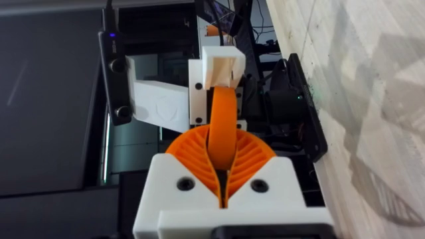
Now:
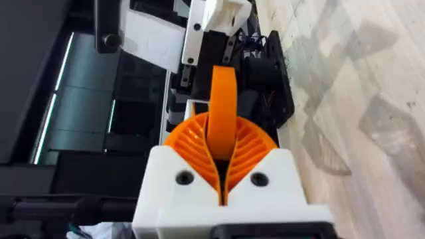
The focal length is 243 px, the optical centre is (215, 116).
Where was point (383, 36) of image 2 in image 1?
[416, 92]
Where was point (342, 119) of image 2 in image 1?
[382, 175]
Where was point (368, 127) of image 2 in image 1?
[413, 195]
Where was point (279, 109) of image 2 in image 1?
[312, 147]
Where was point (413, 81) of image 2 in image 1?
out of view
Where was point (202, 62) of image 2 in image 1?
hidden
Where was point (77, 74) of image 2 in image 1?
hidden
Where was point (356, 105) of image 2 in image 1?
[396, 166]
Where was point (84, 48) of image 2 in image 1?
hidden
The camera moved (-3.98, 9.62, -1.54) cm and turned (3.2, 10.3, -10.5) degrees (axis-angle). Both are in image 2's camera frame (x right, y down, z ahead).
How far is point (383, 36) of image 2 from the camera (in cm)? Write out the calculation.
Match in image 1: (416, 92)
Lens distortion: small
Corrected for the turn = (416, 92) rotated by (-3.2, -10.3, 10.5) degrees = (351, 137)
Disparity in y = 137 − 36 = 101 px
Pixels from centre = 137 − 116 = 21 px
Depth = (focal length × move down − pixels from centre × move ahead) / disparity = (243 × 9.62 − 21 × (-1.54)) / 101 = (2337.66 − (-32.34)) / 101 = 2370 / 101 = 23.5 cm
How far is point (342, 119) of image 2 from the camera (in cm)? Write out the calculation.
Match in image 1: (382, 175)
Lens distortion: small
Corrected for the turn = (382, 175) rotated by (-3.2, -10.3, 10.5) degrees = (313, 207)
Disparity in y = 207 − 119 = 88 px
Pixels from centre = 207 − 116 = 91 px
Depth = (focal length × move down − pixels from centre × move ahead) / disparity = (243 × 9.62 − 91 × (-1.54)) / 88 = (2337.66 − (-140.14)) / 88 = 2477.8 / 88 = 28.2 cm
